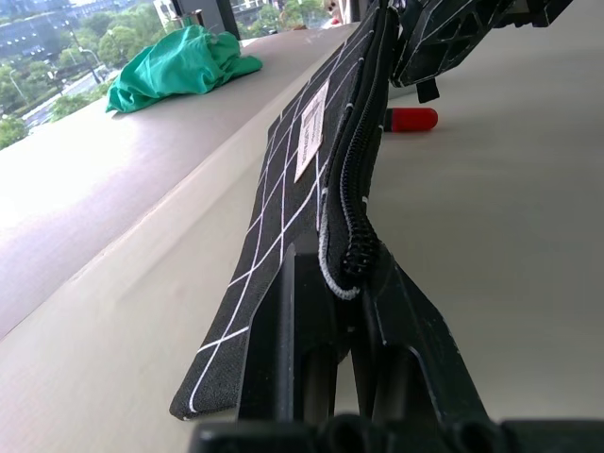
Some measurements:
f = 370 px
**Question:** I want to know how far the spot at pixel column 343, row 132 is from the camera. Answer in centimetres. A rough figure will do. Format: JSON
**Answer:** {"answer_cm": 11}

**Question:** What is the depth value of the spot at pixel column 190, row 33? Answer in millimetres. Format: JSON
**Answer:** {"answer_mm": 462}

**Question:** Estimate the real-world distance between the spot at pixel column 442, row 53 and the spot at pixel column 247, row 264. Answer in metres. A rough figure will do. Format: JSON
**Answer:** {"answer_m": 0.12}

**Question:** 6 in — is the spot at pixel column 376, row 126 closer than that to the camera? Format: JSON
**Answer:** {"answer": true}

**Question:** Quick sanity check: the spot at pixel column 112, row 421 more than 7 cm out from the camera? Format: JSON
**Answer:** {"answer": true}

